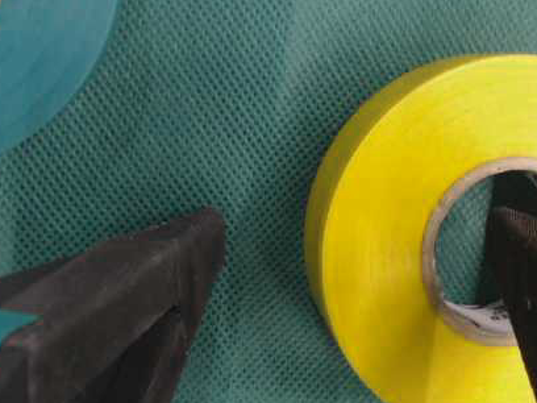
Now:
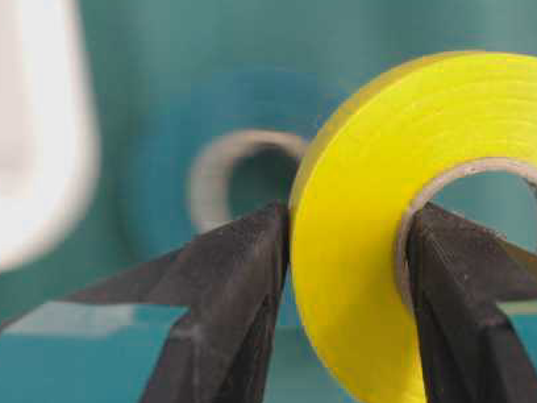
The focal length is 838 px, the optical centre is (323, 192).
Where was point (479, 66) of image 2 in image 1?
moved
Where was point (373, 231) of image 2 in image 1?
moved
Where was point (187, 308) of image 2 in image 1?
on the gripper
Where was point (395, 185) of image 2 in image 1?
moved
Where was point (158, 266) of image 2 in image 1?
on the gripper
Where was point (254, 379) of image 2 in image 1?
on the gripper
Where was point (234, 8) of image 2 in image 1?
out of view
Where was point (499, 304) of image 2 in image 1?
on the gripper
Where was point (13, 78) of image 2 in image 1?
out of view
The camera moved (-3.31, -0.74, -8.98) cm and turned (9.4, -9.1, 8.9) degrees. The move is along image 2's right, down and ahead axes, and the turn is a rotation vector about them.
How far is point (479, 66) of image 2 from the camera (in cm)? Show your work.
Match in image 1: it moved, so can't triangulate
Depth ~ 14.0 cm
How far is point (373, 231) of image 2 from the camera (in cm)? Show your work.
Match in image 1: it moved, so can't triangulate
Depth ~ 14.4 cm
